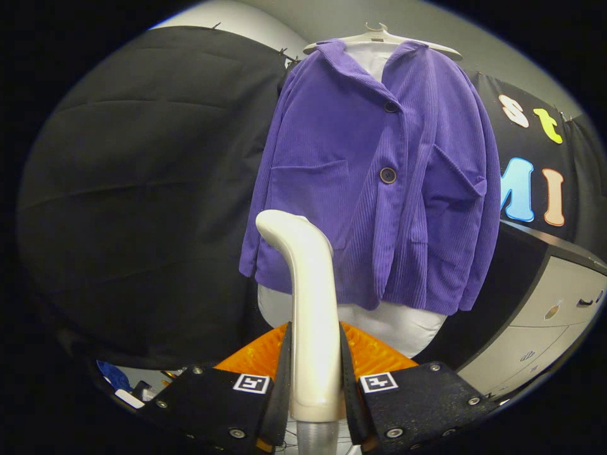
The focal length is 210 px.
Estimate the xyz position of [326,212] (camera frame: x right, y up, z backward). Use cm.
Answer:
(3.0, 2.2, -26.8)

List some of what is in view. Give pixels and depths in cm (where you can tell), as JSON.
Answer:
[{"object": "cream-white garment steamer", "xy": [310, 296], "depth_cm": 12.1}, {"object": "purple corduroy jacket", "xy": [377, 183], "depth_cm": 22.7}, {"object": "white garment", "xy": [390, 322], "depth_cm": 23.9}, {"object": "white hanger", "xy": [382, 39]}]

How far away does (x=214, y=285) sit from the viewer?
842mm

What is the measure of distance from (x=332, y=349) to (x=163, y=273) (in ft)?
2.72

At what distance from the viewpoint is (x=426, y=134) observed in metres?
0.19

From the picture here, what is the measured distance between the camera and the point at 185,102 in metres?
0.53

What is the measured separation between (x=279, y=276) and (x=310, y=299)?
7.26 inches

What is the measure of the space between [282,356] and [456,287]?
0.788 ft

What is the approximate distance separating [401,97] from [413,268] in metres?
0.26

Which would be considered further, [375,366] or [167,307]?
[167,307]

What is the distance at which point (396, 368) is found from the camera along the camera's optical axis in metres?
0.07

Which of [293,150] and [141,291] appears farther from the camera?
[141,291]

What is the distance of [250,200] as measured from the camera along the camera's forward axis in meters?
0.88

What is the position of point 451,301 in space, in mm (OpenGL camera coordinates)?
(194, -111, -206)

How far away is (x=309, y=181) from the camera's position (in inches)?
10.81

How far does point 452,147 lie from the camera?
19.5cm

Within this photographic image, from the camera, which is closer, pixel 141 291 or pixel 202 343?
pixel 141 291

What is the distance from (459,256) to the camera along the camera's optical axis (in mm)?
205
